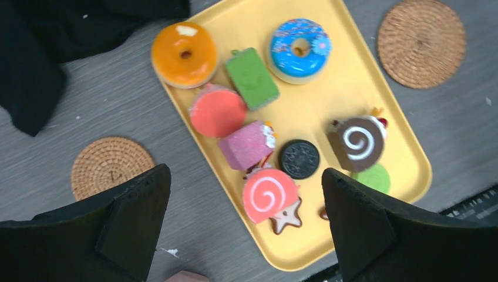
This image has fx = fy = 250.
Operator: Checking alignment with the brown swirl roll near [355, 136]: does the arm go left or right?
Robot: right
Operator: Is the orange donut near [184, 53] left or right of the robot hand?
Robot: left
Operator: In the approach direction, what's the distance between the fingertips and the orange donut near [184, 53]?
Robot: 16.1 cm
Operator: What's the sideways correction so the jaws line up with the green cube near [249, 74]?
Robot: right by 0.3 cm
